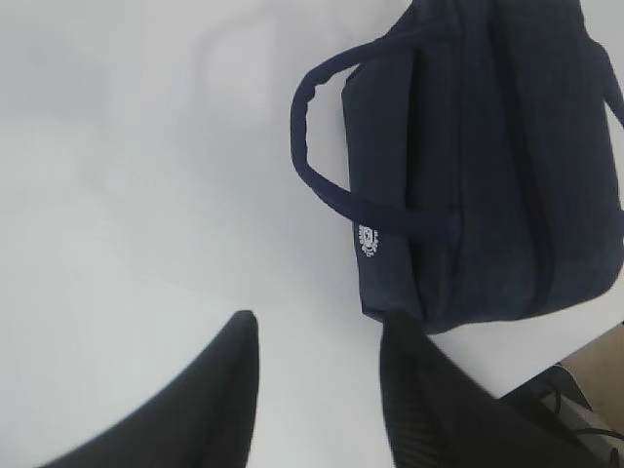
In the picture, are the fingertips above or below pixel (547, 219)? Below
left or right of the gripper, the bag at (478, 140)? Right
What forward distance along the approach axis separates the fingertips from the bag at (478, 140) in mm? 171 mm
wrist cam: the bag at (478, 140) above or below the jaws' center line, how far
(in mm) Up 19 mm
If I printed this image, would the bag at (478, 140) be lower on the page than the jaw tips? No
